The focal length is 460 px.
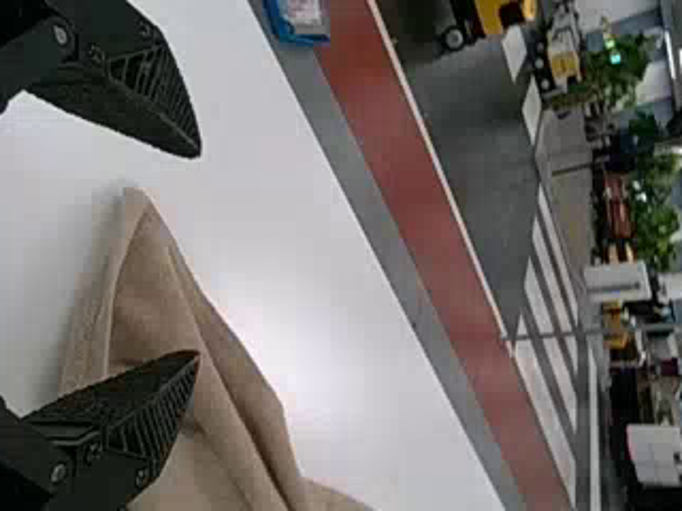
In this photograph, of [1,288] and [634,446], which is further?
[634,446]

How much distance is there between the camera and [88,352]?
317 mm

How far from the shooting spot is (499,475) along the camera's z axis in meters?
3.12

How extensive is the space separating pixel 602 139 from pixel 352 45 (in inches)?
310.30

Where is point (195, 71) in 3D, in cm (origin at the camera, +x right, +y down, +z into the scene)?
(-13.4, -17.0, 43.4)

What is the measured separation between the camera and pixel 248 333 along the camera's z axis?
433mm

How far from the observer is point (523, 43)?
7.16 meters

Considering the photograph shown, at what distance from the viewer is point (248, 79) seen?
0.49 metres

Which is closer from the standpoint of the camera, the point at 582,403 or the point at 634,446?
the point at 582,403

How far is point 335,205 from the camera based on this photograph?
582 millimetres

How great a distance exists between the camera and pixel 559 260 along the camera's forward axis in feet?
20.16

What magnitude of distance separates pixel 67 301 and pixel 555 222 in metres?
6.95

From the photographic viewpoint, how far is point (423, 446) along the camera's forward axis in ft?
2.15

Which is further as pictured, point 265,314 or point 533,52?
point 533,52

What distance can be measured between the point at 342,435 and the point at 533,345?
4400 mm

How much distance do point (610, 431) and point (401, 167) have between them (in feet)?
22.52

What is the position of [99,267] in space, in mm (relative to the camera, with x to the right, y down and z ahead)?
(-168, 8, 334)

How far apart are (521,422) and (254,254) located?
3886mm

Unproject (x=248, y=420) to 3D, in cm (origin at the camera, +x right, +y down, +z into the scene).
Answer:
(-8.2, 14.8, 41.8)

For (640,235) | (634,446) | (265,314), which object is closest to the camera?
(265,314)

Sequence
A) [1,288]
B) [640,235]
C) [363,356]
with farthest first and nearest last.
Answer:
[640,235] → [363,356] → [1,288]

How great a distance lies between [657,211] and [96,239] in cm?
1207.0

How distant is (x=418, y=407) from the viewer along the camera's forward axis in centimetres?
66.7
